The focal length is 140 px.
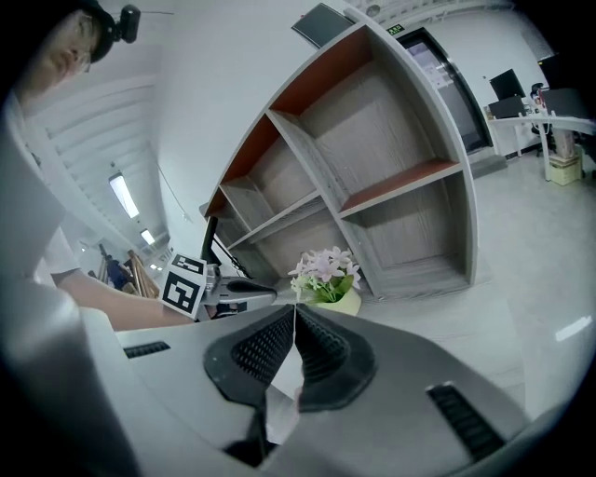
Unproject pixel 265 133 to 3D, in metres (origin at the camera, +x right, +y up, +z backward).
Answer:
(-0.088, 0.277, -0.324)

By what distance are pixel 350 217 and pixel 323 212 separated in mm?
134

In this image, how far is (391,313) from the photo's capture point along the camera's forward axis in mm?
292

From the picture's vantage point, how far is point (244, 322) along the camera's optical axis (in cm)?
6.8

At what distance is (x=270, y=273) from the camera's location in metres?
0.836

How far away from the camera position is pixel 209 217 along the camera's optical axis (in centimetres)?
66.8

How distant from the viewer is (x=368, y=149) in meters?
0.295

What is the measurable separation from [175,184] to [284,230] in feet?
4.738

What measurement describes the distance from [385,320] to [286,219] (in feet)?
1.483

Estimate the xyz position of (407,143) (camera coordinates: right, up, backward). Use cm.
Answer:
(25.1, 21.4, -24.1)

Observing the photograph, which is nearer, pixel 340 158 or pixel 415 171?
pixel 415 171

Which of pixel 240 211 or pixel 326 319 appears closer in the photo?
pixel 326 319

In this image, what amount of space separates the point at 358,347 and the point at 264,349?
0.050m

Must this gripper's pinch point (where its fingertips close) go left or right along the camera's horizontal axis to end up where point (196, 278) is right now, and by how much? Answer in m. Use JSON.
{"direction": "left", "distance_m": 0.136}

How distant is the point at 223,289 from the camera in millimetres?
221

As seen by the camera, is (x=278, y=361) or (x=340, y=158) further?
(x=340, y=158)

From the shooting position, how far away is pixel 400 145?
25.2 cm

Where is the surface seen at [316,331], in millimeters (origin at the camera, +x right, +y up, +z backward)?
(10, -56, -74)

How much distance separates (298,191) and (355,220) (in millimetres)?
215

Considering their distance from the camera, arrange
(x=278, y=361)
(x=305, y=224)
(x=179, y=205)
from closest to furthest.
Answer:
(x=278, y=361) → (x=305, y=224) → (x=179, y=205)

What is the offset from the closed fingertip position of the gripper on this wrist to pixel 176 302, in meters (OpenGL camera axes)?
(-0.170, -0.042, -0.048)

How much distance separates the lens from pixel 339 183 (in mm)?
356

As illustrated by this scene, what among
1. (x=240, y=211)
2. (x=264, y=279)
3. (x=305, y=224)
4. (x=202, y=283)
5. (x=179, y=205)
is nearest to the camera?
(x=202, y=283)

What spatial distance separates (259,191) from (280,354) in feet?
1.853

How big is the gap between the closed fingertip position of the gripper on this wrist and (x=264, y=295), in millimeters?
152

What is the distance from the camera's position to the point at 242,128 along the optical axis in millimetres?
436

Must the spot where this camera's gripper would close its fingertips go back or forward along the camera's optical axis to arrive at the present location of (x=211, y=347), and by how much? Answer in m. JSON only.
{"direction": "back", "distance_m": 0.064}
